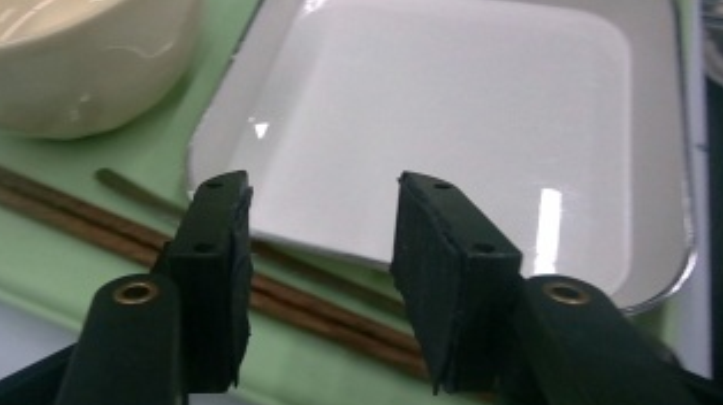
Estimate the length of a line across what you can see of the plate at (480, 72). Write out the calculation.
Physical size ≈ 16.6 cm
Edges: (232, 67), (685, 149)
Size in pixels = √((685 - 232)² + (149 - 67)²) = 460 px
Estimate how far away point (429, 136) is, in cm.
18.7
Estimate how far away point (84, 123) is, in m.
0.17
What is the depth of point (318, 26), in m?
0.22
